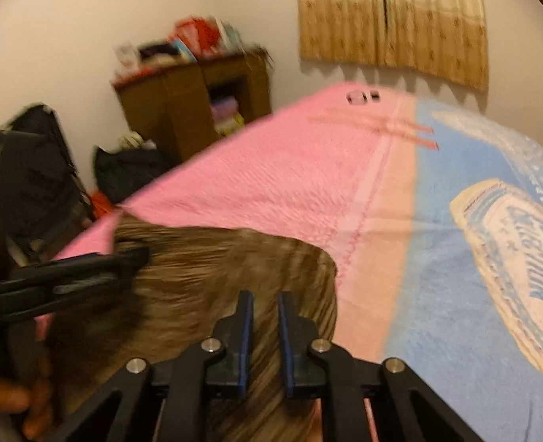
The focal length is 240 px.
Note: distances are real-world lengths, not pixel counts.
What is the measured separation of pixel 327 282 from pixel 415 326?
0.070 metres

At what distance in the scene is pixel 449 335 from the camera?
0.118 metres

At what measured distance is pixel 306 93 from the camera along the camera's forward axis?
1.821 metres

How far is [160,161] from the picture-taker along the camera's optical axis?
1.344 metres

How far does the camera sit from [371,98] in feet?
2.124

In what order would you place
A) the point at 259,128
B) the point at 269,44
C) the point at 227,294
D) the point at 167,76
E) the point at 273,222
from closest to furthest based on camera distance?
the point at 227,294, the point at 273,222, the point at 259,128, the point at 167,76, the point at 269,44

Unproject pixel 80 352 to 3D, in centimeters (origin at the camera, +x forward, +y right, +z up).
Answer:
(10.2, -12.2, -8.1)

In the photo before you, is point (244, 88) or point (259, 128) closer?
point (259, 128)

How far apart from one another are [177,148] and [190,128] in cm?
13.8

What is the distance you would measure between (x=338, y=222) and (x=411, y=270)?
0.074 m

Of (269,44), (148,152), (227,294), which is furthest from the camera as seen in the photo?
(269,44)

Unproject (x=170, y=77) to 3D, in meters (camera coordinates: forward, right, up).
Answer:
(1.082, -0.536, 0.792)

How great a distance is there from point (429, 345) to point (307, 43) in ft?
6.545

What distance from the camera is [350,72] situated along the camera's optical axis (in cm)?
153.3

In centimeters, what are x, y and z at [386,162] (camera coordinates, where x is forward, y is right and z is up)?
(29.0, 15.2, 7.9)

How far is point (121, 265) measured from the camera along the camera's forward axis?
13.0cm

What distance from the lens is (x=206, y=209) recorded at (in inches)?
9.00

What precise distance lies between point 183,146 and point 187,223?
1296 mm

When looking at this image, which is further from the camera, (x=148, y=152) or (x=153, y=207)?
(x=148, y=152)

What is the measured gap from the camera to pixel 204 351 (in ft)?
0.224

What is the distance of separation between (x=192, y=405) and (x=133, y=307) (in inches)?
4.27

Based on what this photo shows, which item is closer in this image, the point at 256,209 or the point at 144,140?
the point at 256,209

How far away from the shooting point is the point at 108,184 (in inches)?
47.49
